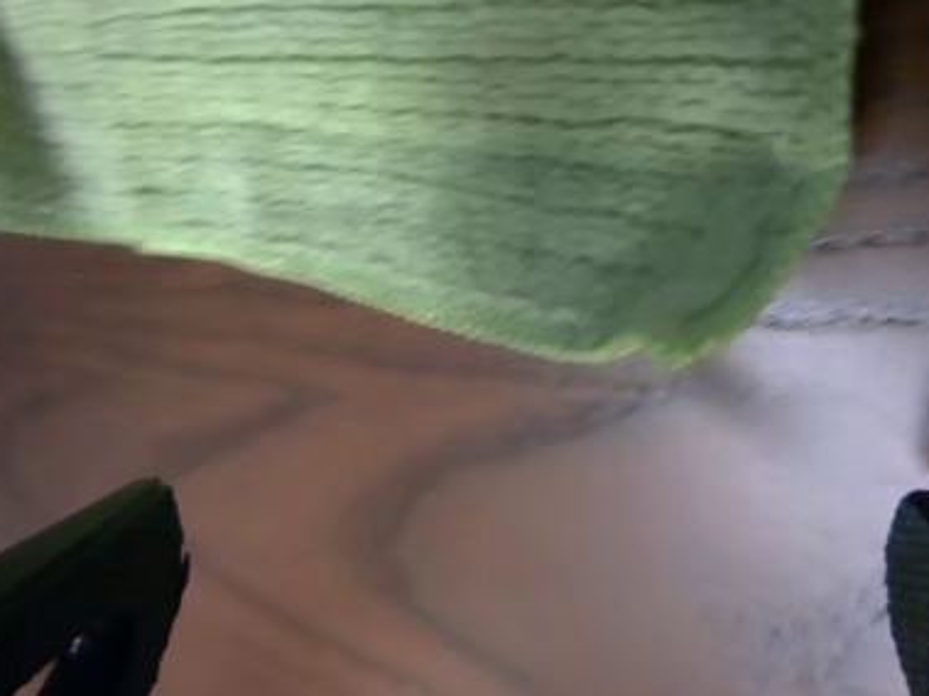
> Does the TCP fall short of the cloth at column 413, row 62 after 10 centimeters along its heading? (yes/no)
No
> Where does the cloth at column 413, row 62 sit laterally compared with the fingertips? Tell me briefly.
Maybe 1.9 centimeters to the left.
